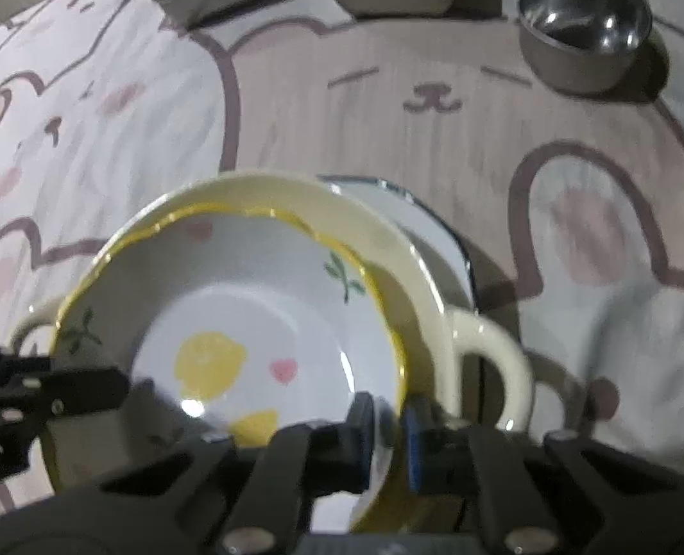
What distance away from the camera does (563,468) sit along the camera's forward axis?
0.235ft

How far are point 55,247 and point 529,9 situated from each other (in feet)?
1.204

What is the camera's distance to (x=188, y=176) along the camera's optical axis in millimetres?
298

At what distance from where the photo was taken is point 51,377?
159 mm

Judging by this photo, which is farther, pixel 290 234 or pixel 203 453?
pixel 290 234

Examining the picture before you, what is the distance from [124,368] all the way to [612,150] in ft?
0.934

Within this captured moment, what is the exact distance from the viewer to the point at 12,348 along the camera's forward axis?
0.190m

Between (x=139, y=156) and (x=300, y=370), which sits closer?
(x=300, y=370)

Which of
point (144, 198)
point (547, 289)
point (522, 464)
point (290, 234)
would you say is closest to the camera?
point (522, 464)

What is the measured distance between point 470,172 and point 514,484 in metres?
0.215

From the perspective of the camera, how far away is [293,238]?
0.175 metres

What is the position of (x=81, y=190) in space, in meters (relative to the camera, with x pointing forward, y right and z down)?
(0.319, -0.198, -0.066)

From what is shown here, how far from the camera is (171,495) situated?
2.61 inches

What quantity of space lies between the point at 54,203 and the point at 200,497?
33.8 centimetres

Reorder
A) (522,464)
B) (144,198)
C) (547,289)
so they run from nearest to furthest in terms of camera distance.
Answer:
(522,464)
(547,289)
(144,198)

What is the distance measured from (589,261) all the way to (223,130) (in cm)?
24.4

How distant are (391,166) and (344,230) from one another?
0.353 ft

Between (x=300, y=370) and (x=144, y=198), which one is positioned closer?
(x=300, y=370)

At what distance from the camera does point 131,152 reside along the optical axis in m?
0.322

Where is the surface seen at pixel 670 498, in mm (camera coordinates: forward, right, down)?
(55, 50, 34)

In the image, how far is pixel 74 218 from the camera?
0.309 meters

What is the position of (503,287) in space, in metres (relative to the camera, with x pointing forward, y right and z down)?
(0.226, 0.079, 0.005)

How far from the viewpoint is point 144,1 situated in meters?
0.426
